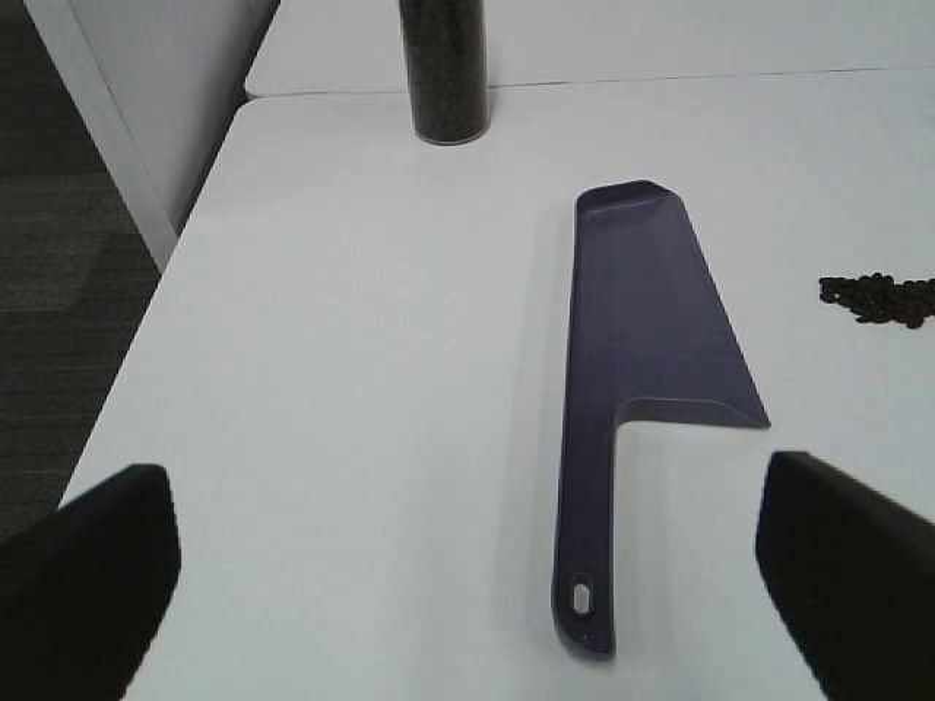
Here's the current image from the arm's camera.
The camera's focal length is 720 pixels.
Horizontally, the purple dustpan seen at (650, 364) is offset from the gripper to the right.
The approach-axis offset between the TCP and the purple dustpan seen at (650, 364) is 29.7 cm.
